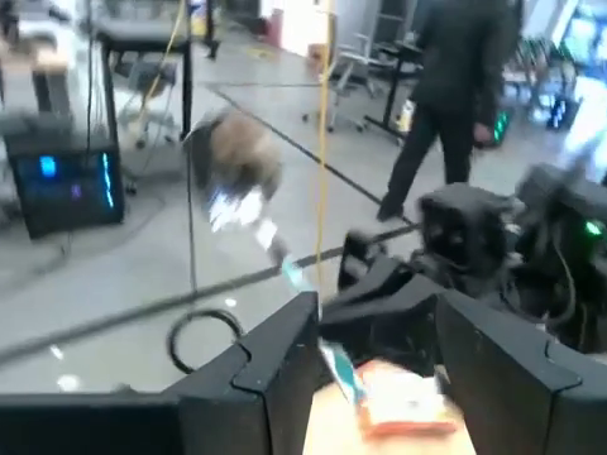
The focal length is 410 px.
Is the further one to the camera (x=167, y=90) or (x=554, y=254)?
(x=167, y=90)

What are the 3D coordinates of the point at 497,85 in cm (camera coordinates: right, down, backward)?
(103.1, -75.5, -209.3)

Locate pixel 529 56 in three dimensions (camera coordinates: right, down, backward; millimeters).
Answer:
(2615, -1985, -4528)

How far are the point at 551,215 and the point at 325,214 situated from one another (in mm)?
2731

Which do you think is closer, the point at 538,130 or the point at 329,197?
the point at 329,197

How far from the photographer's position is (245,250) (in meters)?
2.50

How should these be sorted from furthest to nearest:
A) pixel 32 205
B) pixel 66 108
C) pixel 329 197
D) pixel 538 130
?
pixel 538 130 > pixel 329 197 > pixel 66 108 > pixel 32 205

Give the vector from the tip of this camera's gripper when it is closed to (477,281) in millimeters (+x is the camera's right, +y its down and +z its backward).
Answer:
(97, 16, -155)

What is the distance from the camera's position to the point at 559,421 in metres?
0.05

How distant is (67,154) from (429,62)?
209.1 cm

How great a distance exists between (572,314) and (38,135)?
2.73m

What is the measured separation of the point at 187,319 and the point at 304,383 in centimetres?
175.8

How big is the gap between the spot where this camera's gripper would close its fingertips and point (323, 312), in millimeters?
141

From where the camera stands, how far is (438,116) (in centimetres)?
232.5

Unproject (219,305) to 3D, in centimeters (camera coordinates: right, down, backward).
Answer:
(-41.5, 39.0, -208.5)

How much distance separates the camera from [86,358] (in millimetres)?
1720

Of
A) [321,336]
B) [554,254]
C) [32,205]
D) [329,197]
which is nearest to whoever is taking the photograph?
[321,336]

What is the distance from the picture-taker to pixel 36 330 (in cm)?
181.4

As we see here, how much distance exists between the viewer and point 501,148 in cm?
462.2

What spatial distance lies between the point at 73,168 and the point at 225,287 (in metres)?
1.13

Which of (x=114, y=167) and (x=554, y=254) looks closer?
(x=554, y=254)

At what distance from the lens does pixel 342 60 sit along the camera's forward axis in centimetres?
490.8

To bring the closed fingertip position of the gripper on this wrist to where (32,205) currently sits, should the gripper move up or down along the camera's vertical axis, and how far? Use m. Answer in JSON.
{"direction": "up", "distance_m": 0.141}

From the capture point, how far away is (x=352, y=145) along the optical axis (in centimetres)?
431.5

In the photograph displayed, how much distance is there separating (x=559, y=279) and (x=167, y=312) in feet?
6.39

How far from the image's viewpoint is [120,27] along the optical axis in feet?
8.84

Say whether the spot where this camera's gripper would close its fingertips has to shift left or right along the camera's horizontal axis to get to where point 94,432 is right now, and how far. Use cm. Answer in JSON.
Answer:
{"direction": "left", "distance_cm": 3.7}
